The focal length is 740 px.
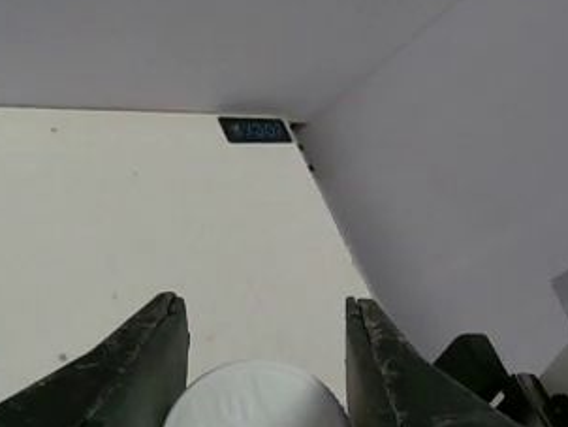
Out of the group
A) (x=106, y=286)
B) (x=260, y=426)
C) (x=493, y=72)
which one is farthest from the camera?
(x=493, y=72)

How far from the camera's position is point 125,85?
66.1 cm

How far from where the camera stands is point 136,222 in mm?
646

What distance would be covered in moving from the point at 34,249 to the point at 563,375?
0.437m

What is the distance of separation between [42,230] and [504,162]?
473 mm

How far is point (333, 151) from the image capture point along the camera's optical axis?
0.917 metres

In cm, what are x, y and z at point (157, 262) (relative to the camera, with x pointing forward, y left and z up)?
(64.0, 11.0, -4.2)

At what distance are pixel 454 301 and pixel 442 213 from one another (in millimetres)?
101

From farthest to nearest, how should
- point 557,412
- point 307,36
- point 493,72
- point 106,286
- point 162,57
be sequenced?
point 493,72, point 307,36, point 162,57, point 106,286, point 557,412

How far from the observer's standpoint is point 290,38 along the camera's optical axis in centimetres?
71.6

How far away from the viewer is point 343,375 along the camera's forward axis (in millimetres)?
727

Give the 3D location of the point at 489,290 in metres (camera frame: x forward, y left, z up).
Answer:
(0.802, -0.225, -0.084)

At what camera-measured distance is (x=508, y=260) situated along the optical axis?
0.785m

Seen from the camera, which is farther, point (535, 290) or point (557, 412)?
point (535, 290)

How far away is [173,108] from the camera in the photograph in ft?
2.430

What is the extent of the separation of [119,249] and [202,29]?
0.199 metres

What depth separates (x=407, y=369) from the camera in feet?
0.330

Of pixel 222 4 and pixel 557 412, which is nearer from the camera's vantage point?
pixel 557 412

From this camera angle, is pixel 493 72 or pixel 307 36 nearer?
pixel 307 36

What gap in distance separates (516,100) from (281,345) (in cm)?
35.1

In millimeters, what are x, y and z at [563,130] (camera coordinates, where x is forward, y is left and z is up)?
(738, -280, 83)

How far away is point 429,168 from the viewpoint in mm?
836

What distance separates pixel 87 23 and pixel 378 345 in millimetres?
501
